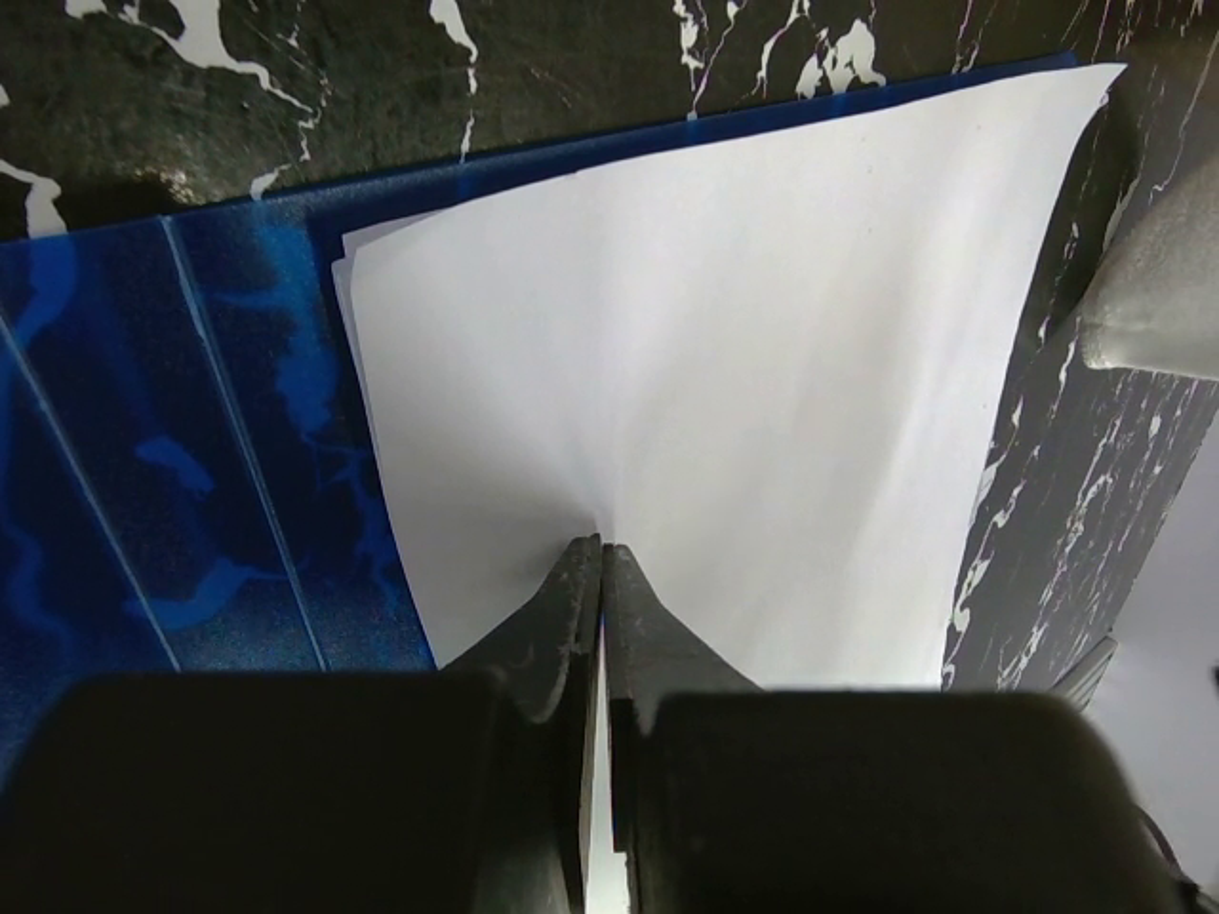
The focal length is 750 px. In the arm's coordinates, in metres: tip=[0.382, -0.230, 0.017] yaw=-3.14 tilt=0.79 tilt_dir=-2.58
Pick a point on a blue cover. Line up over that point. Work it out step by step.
Blue cover: pixel (197, 522)
Going straight down, the gripper lands at: (583, 547)
Gap right in the image ≈ -0.067 m
Gap up in the image ≈ 0.032 m
Image right, in the arm's axes = (cos(yaw), sin(yaw)) = (cos(-3.14), sin(-3.14)) = (-1.000, -0.002)
Image up, in the arm's axes = (-sin(yaw), cos(yaw)) = (0.002, -1.000)
Move = gap right × image right + gap up × image up = -0.067 × (-1.000, -0.002) + 0.032 × (0.002, -1.000) = (0.067, -0.032) m
Goal = tip + move = (0.382, -0.230) + (0.067, -0.032) = (0.449, -0.262) m
Distance to move = √(0.067² + (-0.032)²) = 0.074 m
Lined up before the move (within 0.02 m)? 0.074 ≥ 0.02, so no
